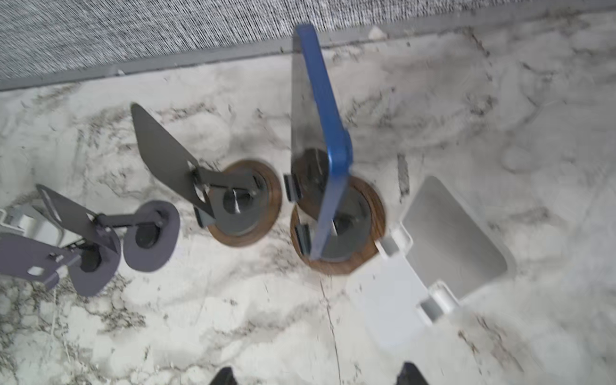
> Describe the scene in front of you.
Several phone or tablet stands are lined up on a white and grey marble-patterned surface, some dark with round wooden rims, others purplish-grey or white. A blue-edged phone is resting on one of the wood-rimmed stands. A grey textured panel runs along the back of the surface.
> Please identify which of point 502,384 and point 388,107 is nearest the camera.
Point 502,384.
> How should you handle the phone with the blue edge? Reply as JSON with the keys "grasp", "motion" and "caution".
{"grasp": "hold it gently by its opposite edges", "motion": "lift it clear of the stand's lower lips before moving it away", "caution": "avoid squeezing hard or knocking over the stand"}
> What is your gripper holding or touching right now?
Nothing.
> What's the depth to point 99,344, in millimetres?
Approx. 360 mm.
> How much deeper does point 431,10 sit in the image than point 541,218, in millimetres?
Approx. 107 mm.
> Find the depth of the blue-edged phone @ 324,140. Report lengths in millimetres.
Approx. 114 mm.
